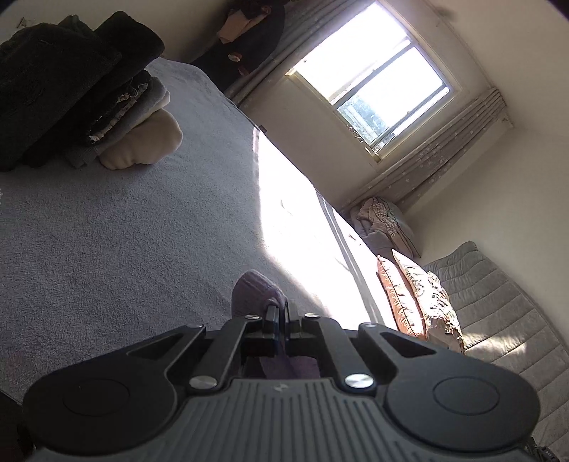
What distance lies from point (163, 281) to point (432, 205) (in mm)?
2778

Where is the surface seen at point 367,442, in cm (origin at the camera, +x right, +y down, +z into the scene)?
(1.6, 3.8, 3.7)

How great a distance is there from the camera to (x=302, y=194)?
1.213 m

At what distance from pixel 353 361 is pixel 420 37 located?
308.6cm

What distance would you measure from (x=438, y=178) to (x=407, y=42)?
1.516 metres

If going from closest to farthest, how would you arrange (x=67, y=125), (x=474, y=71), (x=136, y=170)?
(x=67, y=125)
(x=136, y=170)
(x=474, y=71)

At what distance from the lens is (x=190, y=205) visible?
462 mm

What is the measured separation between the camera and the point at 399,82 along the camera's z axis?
2.177 metres

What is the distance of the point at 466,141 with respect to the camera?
2.067m

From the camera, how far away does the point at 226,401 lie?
0.163 ft

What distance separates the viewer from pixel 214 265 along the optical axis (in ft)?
1.334

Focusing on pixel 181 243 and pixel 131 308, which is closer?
pixel 131 308

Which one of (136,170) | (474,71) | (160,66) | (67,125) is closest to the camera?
(67,125)

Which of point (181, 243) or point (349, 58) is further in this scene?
point (349, 58)

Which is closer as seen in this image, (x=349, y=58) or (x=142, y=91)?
(x=142, y=91)

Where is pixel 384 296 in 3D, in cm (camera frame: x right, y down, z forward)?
(49.4, 26.5, 116.8)

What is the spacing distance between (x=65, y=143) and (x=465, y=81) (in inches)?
126.74

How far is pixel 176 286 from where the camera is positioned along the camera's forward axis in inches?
12.57

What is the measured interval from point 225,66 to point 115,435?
7.889 ft

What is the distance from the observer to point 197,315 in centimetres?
31.6

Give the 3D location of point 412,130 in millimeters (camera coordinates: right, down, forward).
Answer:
(1348, -1121, 2287)

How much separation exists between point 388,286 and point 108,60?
1.340 m

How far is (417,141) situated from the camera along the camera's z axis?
88.84 inches
